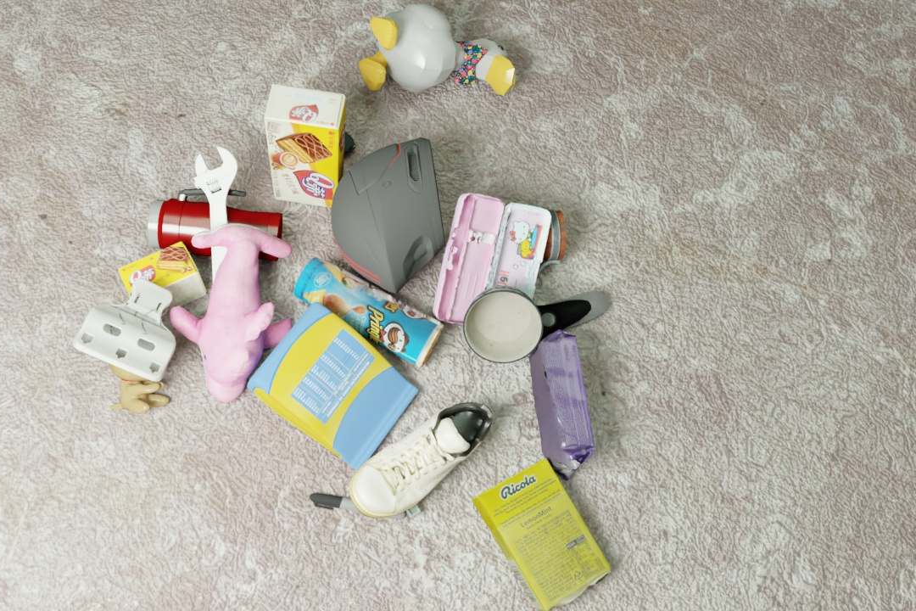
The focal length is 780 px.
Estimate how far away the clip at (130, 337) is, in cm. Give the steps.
Edges: (90, 310), (174, 351)
Real size across the line of sight ≈ 13.0 cm
Size in the image = √((174 - 90)² + (351 - 310)²) = 93 px
Depth = focal length · real size / size in the image = 780 · 13.0 / 93 = 109.0 cm
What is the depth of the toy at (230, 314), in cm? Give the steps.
Edges: (230, 224), (230, 401)
Real size across the line of sight ≈ 25.8 cm
Size in the image = 401 - 224 = 177 px
Depth = focal length · real size / size in the image = 780 · 25.8 / 177 = 113.7 cm
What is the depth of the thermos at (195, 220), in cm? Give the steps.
Edges: (149, 214), (281, 236)
Real size across the line of sight ≈ 21.0 cm
Size in the image = √((281 - 149)² + (236 - 214)²) = 134 px
Depth = focal length · real size / size in the image = 780 · 21.0 / 134 = 122.2 cm
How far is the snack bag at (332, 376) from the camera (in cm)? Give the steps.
Edges: (277, 344), (389, 431)
Real size across the line of sight ≈ 20.8 cm
Size in the image = √((389 - 277)² + (431 - 344)²) = 142 px
Depth = focal length · real size / size in the image = 780 · 20.8 / 142 = 114.3 cm
